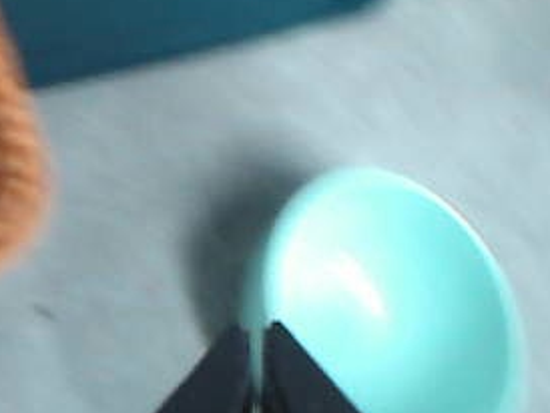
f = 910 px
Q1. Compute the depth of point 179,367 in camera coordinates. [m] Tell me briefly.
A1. It's 0.361 m away.

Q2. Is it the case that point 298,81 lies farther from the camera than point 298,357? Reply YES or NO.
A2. YES

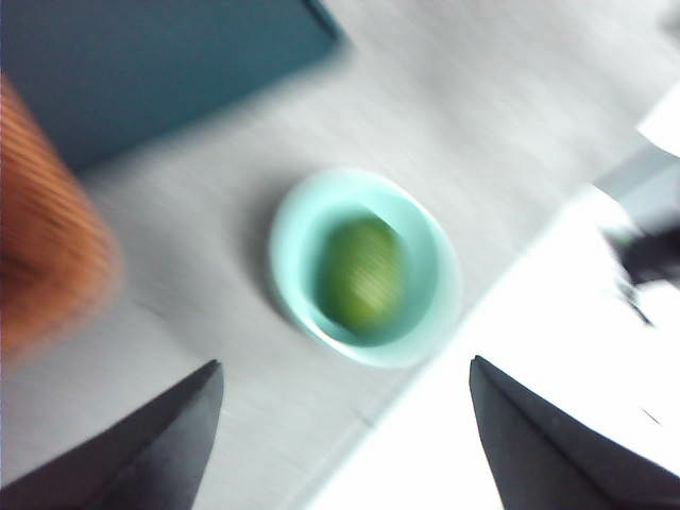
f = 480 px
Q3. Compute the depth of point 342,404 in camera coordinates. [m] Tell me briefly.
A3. It's 0.326 m away.

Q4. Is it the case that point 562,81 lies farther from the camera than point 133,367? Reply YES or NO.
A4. YES

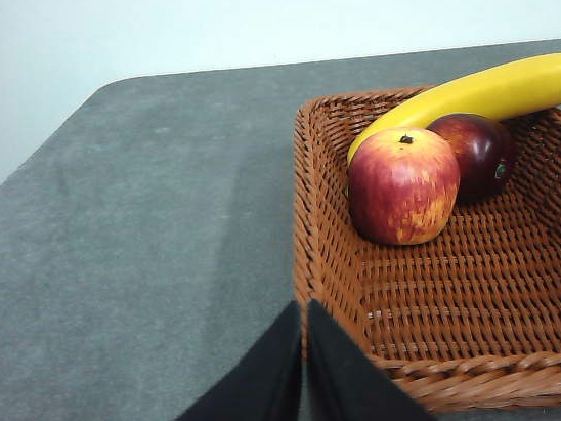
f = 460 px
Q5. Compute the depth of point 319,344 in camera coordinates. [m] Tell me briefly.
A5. It's 0.097 m away.

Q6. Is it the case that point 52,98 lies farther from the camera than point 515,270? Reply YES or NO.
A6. YES

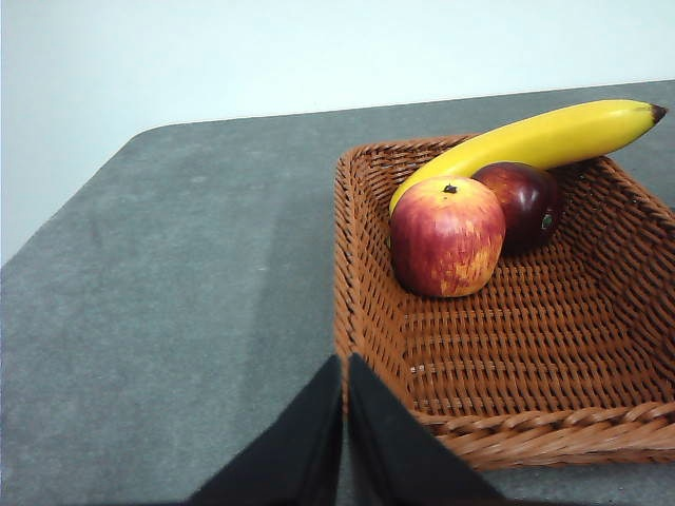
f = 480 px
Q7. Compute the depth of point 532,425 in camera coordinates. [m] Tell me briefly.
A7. It's 0.181 m away.

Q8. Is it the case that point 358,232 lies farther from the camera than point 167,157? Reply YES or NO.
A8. NO

